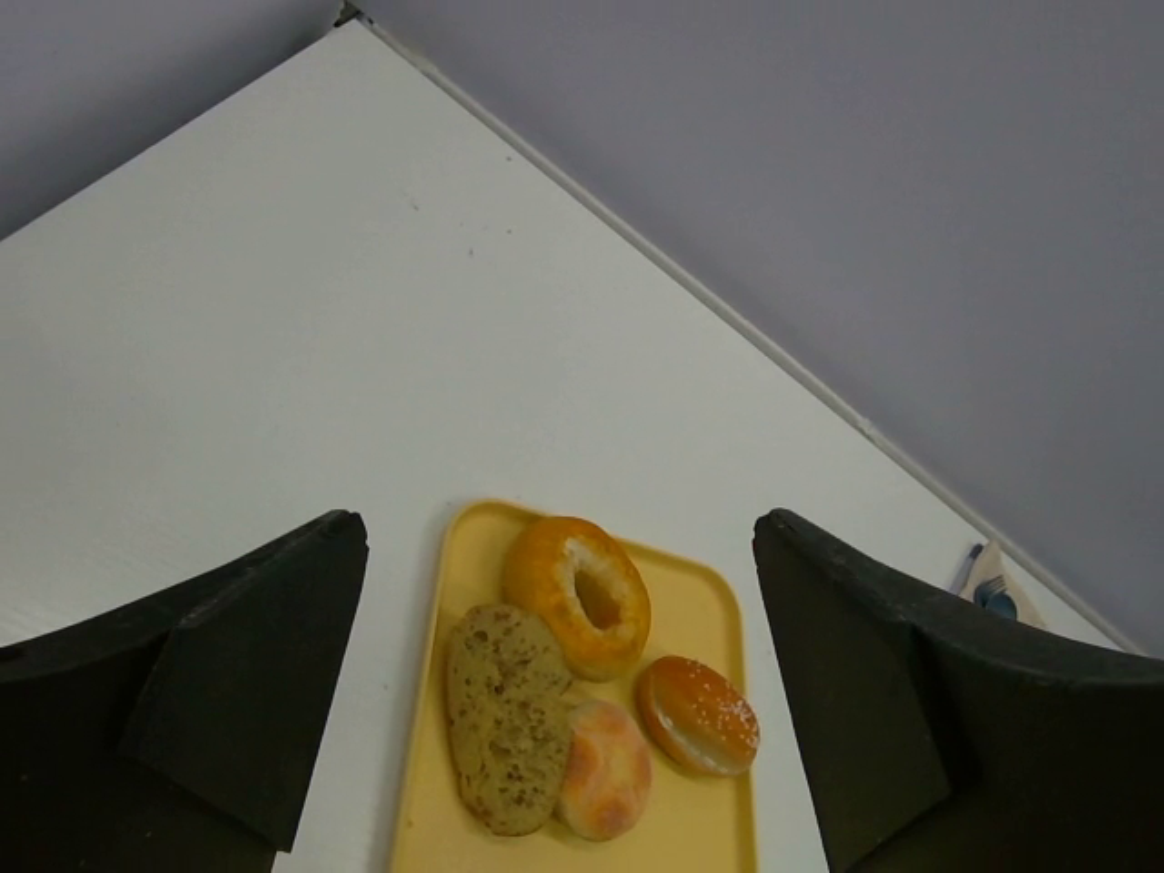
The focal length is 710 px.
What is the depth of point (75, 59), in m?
0.391
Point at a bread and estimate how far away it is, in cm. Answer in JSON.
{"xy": [697, 717], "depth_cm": 40.5}
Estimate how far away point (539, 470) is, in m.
0.466
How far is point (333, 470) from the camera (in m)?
0.388
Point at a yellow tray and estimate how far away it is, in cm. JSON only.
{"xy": [697, 826], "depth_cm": 41.3}
